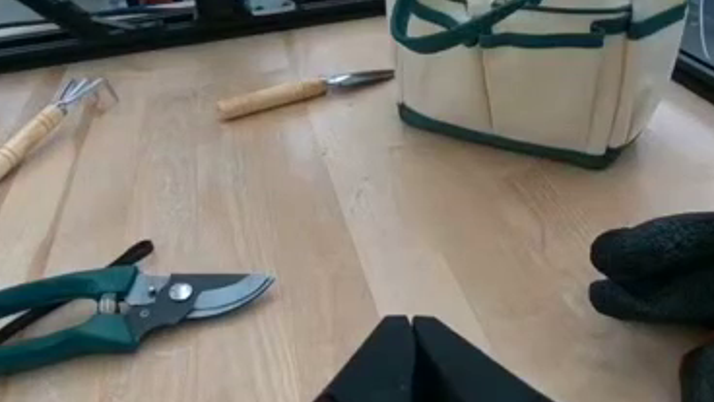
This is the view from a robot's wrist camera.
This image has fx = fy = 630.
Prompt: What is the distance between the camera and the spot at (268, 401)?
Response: 28.1 cm.

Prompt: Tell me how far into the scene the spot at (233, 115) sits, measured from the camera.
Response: 53.5 cm.

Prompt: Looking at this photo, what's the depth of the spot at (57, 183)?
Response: 46.9 cm.

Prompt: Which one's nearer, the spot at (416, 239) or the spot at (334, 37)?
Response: The spot at (416, 239).

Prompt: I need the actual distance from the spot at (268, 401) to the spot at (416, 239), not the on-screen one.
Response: 13.9 cm.

